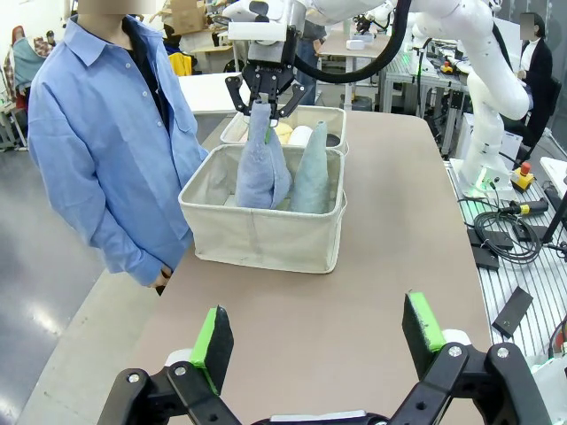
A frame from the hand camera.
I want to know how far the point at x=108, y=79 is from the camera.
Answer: 559mm
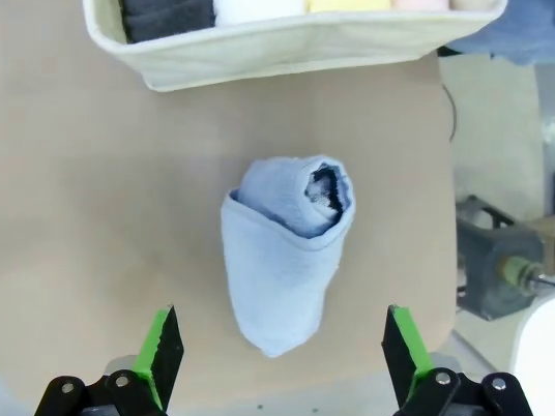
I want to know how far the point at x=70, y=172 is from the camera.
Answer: 333mm
